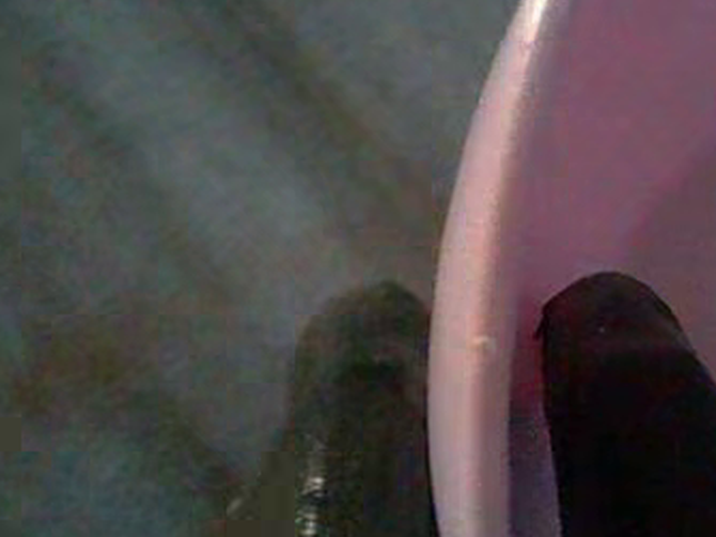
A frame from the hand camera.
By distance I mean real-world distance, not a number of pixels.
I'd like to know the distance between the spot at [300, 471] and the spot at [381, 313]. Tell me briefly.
roughly 26 millimeters
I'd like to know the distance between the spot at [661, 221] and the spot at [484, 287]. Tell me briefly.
roughly 46 millimeters
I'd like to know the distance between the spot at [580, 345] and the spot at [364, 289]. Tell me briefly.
roughly 51 millimeters
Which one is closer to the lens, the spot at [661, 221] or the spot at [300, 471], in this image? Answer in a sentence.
Pretty sure it's the spot at [300, 471].
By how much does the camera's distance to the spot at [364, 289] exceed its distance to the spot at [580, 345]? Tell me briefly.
About 48 millimeters.
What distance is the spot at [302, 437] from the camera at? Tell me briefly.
Roughly 67 millimeters from the viewpoint.
